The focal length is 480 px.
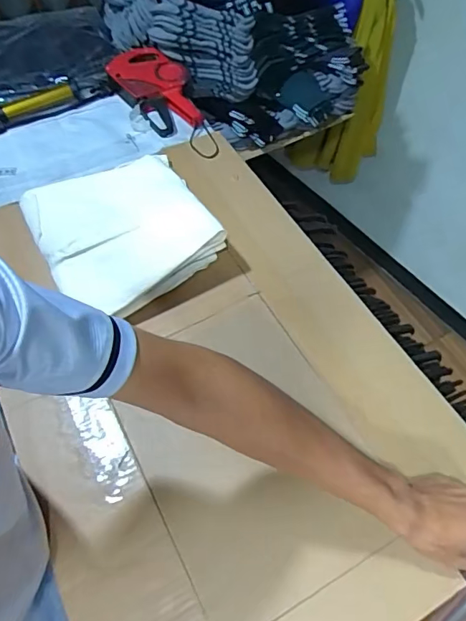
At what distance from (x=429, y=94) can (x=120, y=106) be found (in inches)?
44.84

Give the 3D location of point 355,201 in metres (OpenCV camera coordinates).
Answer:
(0.504, -0.448, 1.990)

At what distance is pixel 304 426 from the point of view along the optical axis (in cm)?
43.1

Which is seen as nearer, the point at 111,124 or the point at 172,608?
the point at 172,608

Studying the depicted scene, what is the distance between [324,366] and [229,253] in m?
0.226

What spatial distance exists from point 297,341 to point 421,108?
4.366 ft

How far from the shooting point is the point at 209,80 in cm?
102.5

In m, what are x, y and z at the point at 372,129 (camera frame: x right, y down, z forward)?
(0.504, -0.654, 1.742)

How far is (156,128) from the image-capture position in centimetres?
93.2

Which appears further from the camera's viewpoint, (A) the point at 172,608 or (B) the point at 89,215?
(B) the point at 89,215

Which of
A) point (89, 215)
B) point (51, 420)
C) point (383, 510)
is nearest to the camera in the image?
point (383, 510)

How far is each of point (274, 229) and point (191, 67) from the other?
450 millimetres

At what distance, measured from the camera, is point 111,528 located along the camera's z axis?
1.792 feet

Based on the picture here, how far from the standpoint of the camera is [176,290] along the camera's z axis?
0.726 m

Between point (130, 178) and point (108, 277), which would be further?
point (130, 178)

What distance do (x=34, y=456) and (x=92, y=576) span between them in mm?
158

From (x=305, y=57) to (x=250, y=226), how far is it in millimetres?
554

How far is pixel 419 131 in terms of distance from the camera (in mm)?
1692

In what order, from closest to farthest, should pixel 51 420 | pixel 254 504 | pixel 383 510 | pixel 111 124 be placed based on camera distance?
pixel 383 510
pixel 254 504
pixel 51 420
pixel 111 124

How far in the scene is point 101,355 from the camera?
341mm

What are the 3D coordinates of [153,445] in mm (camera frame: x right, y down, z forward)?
(-98, 167, 595)

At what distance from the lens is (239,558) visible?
52.1cm

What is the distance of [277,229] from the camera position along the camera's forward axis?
2.565 ft
